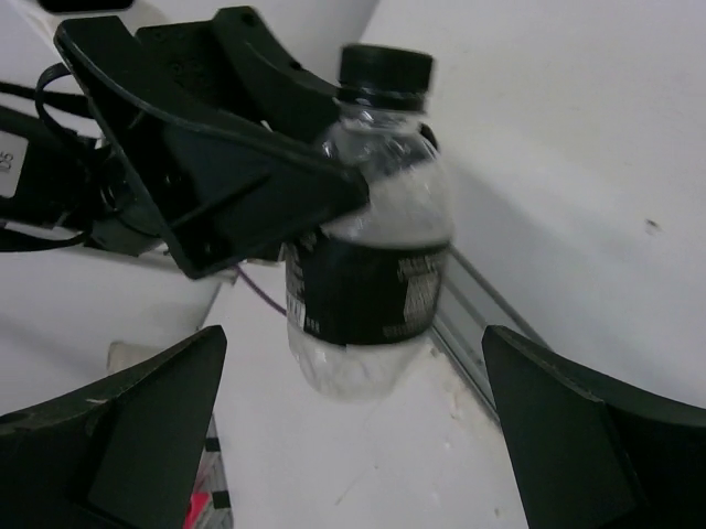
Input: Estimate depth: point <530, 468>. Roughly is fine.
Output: 11 centimetres
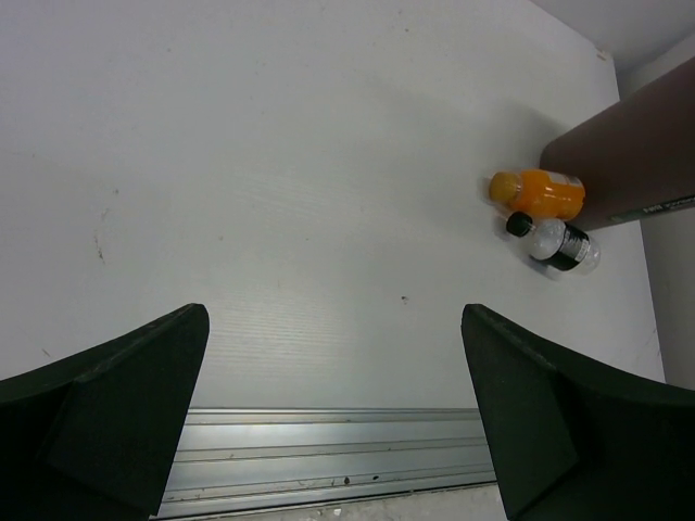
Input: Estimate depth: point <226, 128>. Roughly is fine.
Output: 40 centimetres
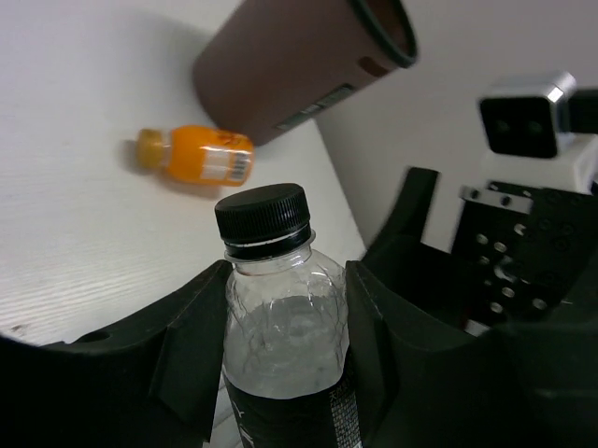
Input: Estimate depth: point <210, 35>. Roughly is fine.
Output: 54 centimetres
